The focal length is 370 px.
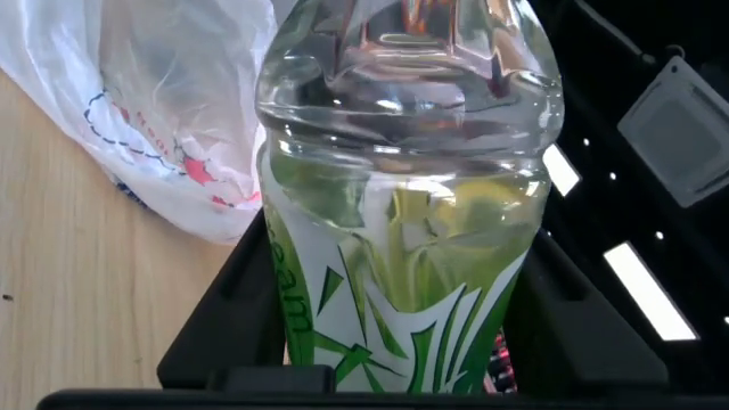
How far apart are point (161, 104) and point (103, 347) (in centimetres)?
31.2

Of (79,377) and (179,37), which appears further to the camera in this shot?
(179,37)

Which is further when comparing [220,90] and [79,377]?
[220,90]

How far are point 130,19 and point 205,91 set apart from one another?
107 millimetres

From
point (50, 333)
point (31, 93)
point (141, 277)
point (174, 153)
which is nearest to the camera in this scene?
point (50, 333)

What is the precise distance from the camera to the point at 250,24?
42.6 cm

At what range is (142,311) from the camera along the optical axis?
25.7cm

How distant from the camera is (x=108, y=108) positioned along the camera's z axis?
0.903 feet

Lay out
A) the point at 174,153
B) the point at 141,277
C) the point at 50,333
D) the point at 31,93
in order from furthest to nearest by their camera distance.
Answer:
the point at 174,153, the point at 141,277, the point at 31,93, the point at 50,333

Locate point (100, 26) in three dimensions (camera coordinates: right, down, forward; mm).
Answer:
(-251, -171, 352)

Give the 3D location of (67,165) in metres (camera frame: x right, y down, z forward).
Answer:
(-0.199, -0.027, 0.248)

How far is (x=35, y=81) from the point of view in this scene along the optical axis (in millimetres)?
234

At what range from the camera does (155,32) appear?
1.371 feet

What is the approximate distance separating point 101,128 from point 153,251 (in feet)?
0.329

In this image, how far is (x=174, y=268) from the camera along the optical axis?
317 mm

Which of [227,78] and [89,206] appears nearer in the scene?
[89,206]

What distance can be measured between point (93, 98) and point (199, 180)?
17.1 centimetres

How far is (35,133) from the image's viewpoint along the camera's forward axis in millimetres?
232

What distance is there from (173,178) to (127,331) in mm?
114

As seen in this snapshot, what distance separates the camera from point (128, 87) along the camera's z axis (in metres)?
0.376

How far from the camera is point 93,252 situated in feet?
0.779

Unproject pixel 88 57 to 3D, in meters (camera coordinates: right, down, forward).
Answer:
(-0.222, -0.119, 0.296)

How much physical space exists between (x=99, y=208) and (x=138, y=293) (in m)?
0.066
